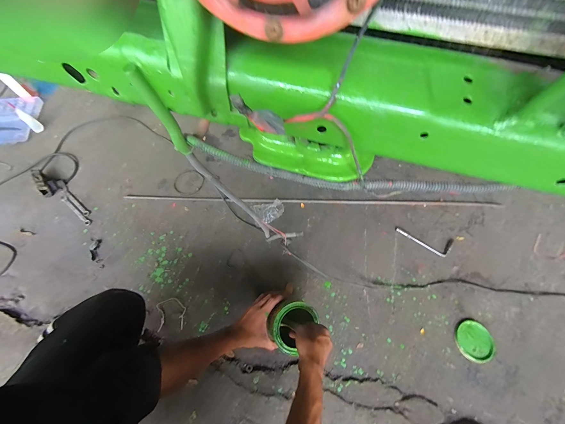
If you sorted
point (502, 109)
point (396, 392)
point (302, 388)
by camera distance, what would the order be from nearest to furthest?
point (502, 109)
point (302, 388)
point (396, 392)

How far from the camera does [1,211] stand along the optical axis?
0.789 metres

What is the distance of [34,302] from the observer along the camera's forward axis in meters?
0.652

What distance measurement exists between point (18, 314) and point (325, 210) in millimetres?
902

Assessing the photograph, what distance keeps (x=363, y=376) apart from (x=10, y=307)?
944mm

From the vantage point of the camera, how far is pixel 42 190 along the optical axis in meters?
0.781

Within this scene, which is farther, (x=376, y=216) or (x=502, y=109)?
(x=376, y=216)

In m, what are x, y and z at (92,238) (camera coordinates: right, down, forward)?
(-0.583, 0.082, 0.732)

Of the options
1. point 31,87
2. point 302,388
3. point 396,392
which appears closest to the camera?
point 302,388

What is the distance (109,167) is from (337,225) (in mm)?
841

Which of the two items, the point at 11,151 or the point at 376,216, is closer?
the point at 376,216

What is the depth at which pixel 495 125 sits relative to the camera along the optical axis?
163 millimetres

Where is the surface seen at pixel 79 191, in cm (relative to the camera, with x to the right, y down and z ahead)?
(-69.0, -6.8, 80.9)

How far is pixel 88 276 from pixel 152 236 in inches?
7.67

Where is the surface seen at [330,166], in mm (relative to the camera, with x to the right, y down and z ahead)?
(47, -45, 233)

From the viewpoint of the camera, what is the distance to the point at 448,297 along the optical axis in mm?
677

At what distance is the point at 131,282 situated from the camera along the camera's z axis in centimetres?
67.1

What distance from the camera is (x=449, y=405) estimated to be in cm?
56.4

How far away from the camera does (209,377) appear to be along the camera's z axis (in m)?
0.571

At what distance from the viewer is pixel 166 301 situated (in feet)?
2.136

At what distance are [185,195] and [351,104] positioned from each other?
0.738 meters

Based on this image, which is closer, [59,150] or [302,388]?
[302,388]

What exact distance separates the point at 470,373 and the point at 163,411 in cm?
73.9
